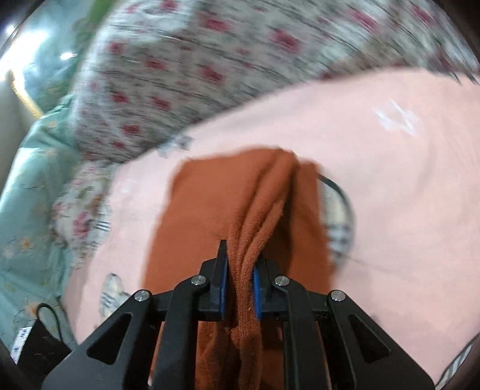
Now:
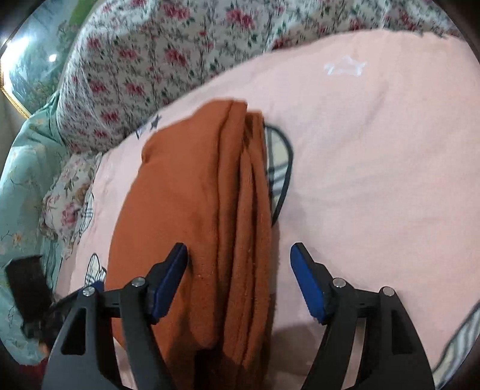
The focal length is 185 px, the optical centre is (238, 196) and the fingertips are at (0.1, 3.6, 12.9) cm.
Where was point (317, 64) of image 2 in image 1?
[365, 107]
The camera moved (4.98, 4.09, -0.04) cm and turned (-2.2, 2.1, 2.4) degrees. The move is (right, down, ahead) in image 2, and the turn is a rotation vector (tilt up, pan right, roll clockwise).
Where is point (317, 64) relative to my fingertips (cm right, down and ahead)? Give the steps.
In image 1: (365, 107)
Lens distortion: too large to triangulate
Depth by eye: about 17.0 cm
Right of the camera: about 9.8 cm
Down from the camera: about -16.5 cm
From the fingertips = (right, down, depth) - fingertips = (9.8, -16.5, 17.0) - (0.1, 3.6, 12.9) = (9.7, -20.1, 4.1) cm
Is that point where the fingertips would close? no
